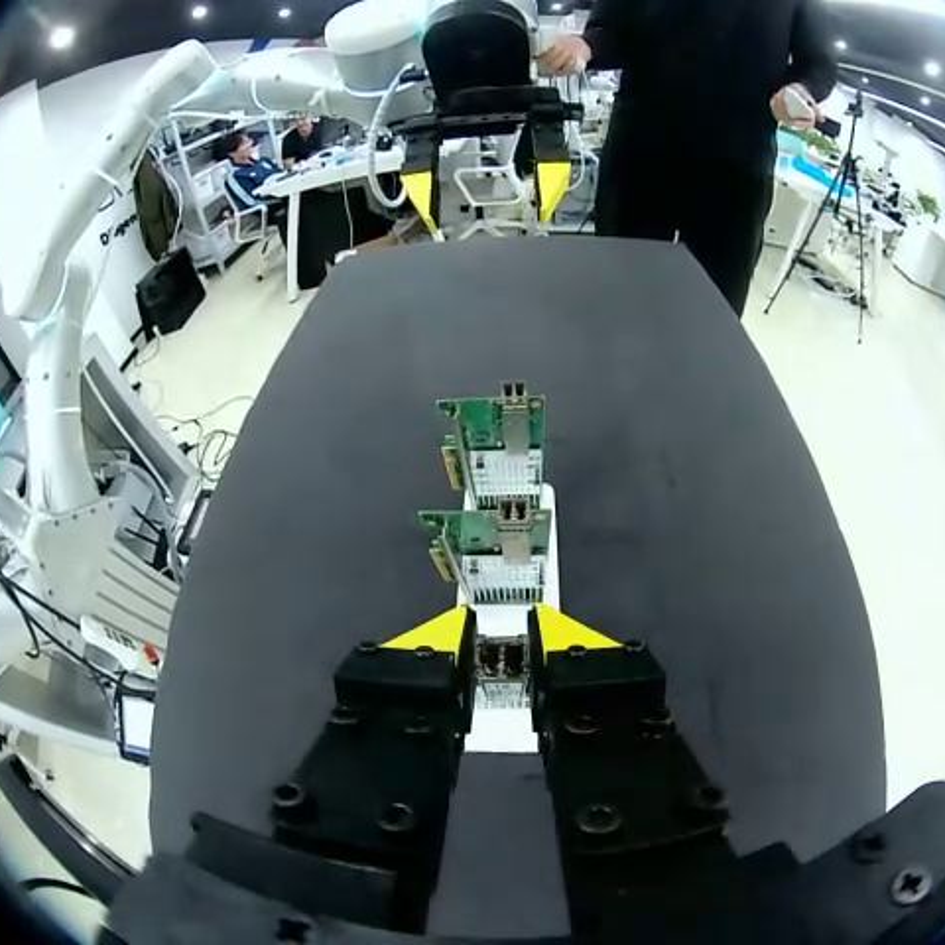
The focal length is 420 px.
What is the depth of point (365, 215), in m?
2.074
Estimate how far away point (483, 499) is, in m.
0.318
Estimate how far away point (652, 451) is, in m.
0.391
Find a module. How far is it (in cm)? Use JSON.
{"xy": [493, 451], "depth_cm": 27.4}
